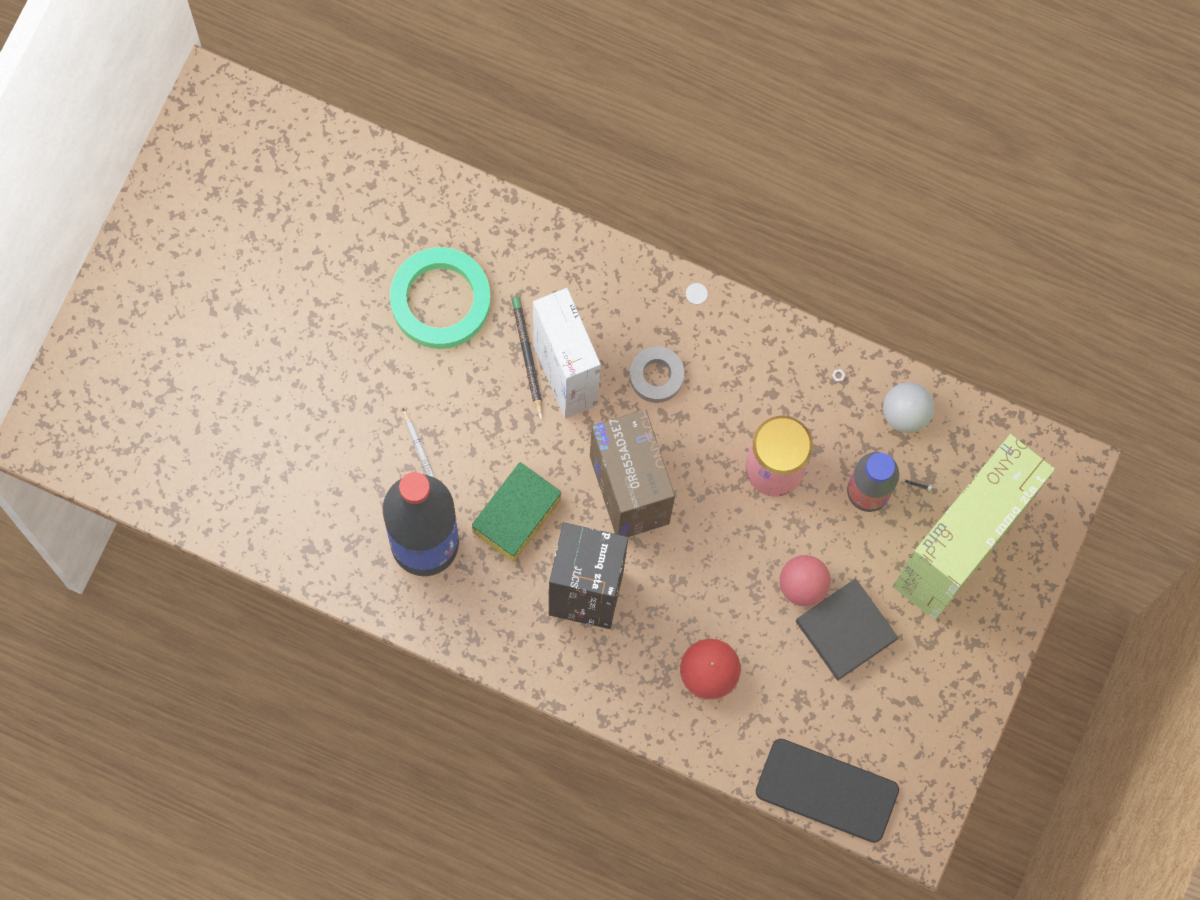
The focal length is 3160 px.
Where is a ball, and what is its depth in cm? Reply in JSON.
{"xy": [908, 407], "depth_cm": 350.4}
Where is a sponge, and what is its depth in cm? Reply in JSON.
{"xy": [516, 511], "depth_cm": 348.5}
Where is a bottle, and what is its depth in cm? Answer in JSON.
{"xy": [421, 524], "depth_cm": 329.8}
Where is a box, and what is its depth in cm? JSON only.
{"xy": [631, 474], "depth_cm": 338.1}
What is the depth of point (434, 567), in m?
3.468
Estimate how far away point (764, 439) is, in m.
3.425
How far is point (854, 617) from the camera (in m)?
3.486
